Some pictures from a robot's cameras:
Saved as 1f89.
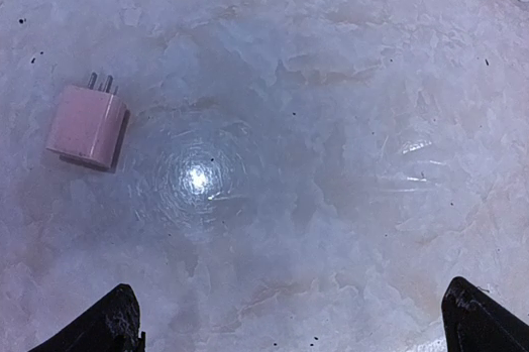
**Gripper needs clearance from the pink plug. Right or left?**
right

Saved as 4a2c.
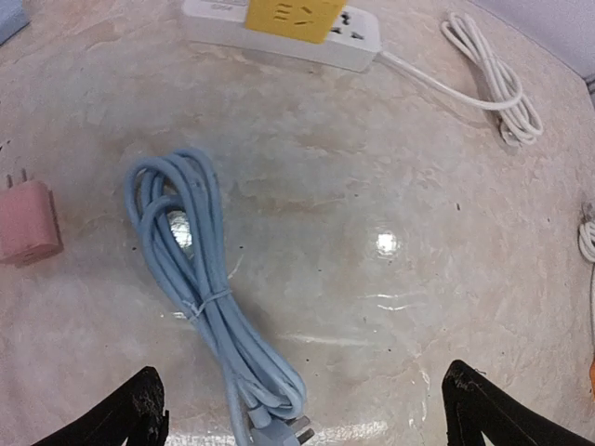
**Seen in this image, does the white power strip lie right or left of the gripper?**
right

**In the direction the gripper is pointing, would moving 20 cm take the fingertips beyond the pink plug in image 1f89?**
yes

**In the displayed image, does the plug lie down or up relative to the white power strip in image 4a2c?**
down

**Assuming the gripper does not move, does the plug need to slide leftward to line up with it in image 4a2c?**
no

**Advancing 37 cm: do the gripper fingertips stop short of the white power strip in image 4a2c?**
no

